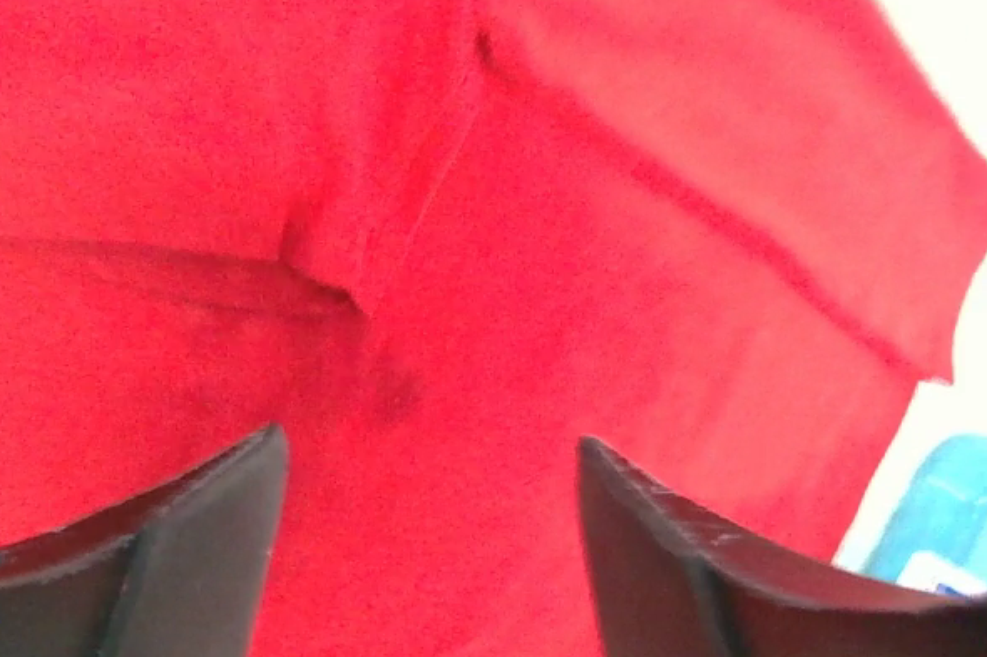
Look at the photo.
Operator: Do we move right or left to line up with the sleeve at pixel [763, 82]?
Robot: It's right for the sleeve at pixel [763, 82].
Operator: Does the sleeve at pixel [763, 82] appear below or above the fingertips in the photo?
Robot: In the photo, the sleeve at pixel [763, 82] is above the fingertips.
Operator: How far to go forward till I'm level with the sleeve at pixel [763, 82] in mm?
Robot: Roughly 184 mm.
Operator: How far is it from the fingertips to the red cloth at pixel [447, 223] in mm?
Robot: About 95 mm.
